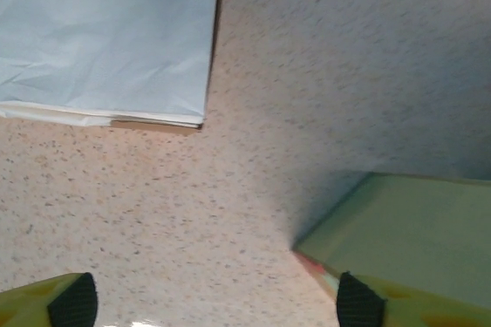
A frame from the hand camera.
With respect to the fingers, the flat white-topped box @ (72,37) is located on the left.
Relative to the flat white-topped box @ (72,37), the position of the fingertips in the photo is lower.
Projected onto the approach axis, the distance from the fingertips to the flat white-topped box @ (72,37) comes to 159 millimeters.
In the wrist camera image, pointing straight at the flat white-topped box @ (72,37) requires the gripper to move up.
